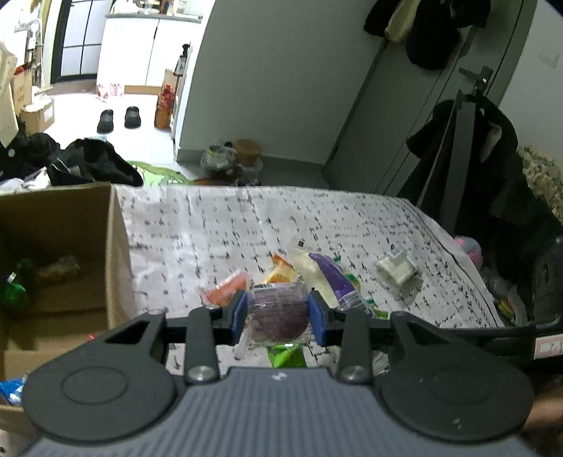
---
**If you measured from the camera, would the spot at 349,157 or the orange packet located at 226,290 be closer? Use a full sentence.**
Comparing how far the spot at 349,157 and the orange packet located at 226,290 are from the camera, the nearer is the orange packet located at 226,290.

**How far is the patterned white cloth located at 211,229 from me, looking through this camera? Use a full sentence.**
The picture puts the patterned white cloth located at 211,229 at a depth of 351mm.

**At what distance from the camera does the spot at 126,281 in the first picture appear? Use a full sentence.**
Relative to the camera, the spot at 126,281 in the first picture sits at a depth of 196mm.

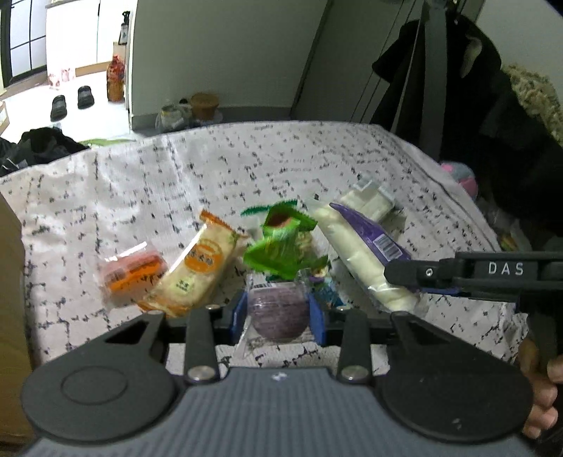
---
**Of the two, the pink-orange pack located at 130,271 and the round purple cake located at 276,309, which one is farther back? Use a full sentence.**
Of the pink-orange pack located at 130,271 and the round purple cake located at 276,309, the one with the larger depth is the pink-orange pack.

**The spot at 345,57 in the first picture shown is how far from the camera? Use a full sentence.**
Looking through the camera, the spot at 345,57 in the first picture shown is about 1142mm away.

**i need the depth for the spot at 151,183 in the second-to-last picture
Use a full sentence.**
The distance between the camera and the spot at 151,183 in the second-to-last picture comes out to 1080mm.

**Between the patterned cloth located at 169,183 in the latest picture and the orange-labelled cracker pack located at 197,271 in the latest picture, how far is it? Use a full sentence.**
A straight line from the orange-labelled cracker pack located at 197,271 in the latest picture to the patterned cloth located at 169,183 in the latest picture would be 131mm long.

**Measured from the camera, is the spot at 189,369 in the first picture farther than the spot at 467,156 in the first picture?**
No.

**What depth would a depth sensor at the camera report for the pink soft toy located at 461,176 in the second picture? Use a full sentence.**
The pink soft toy located at 461,176 in the second picture sits 385mm from the camera.

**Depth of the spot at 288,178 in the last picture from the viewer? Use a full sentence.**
The spot at 288,178 in the last picture has a depth from the camera of 315mm.

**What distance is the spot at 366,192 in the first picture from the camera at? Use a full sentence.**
The spot at 366,192 in the first picture sits 1348mm from the camera.

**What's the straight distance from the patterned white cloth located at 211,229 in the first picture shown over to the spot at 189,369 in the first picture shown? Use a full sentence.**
The patterned white cloth located at 211,229 in the first picture shown and the spot at 189,369 in the first picture shown sit about 301mm from each other.

